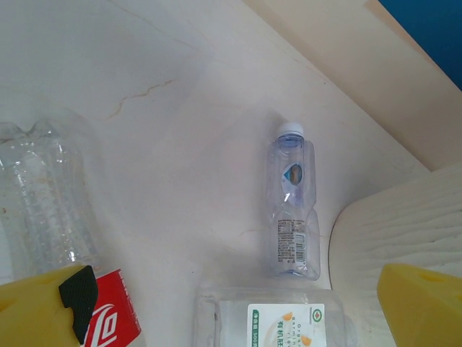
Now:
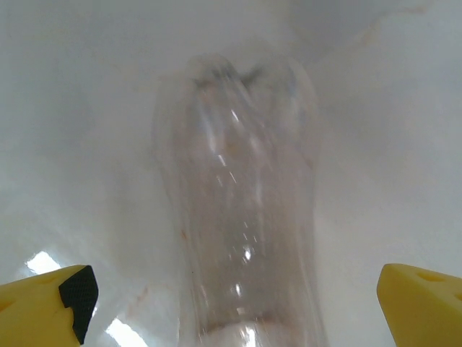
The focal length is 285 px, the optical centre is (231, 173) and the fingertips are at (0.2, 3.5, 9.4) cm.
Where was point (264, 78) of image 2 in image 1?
[38, 132]
